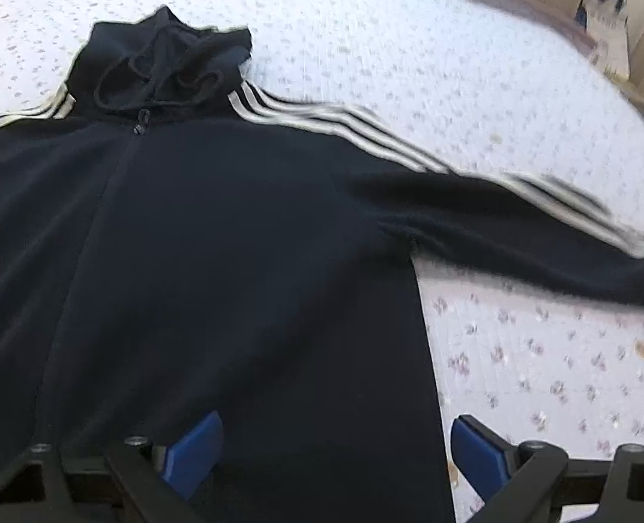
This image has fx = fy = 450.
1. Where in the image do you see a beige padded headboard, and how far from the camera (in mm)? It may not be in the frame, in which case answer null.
null
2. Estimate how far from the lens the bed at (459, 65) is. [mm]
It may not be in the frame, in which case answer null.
747 mm
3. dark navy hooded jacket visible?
yes
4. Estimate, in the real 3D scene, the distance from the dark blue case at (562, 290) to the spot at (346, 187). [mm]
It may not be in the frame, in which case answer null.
null
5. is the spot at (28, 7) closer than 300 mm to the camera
no
